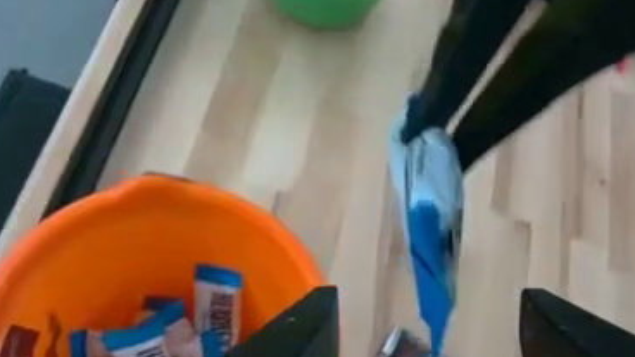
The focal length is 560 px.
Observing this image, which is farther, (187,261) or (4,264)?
(187,261)

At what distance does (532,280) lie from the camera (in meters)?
0.485

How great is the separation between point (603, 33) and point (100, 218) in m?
0.250

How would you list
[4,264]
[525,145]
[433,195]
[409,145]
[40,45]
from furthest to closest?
[40,45] > [525,145] > [4,264] > [409,145] > [433,195]

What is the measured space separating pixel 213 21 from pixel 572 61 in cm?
42.1

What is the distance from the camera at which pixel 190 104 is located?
0.477m

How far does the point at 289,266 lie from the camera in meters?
0.312

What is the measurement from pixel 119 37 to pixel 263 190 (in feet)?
0.545

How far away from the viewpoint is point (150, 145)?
0.455 metres

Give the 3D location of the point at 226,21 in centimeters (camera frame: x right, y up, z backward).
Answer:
(-7.8, 13.8, -51.7)

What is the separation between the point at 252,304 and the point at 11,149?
55.3cm

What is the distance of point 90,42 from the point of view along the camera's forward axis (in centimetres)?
140.1

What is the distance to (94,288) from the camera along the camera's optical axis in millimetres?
345

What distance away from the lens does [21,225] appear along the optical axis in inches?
15.83

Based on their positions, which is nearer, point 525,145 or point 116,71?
point 116,71

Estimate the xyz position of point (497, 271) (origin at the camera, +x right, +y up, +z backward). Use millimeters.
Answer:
(161, -83, -481)

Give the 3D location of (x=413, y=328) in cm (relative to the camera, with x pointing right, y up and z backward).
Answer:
(7.8, -12.2, -44.3)

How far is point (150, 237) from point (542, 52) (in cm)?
25.6

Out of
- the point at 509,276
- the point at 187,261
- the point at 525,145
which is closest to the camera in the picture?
the point at 187,261

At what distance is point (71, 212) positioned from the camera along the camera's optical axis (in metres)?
0.287

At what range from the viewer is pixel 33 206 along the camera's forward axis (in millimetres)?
406

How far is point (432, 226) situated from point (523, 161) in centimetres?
45.9

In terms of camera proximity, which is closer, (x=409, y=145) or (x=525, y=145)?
(x=409, y=145)
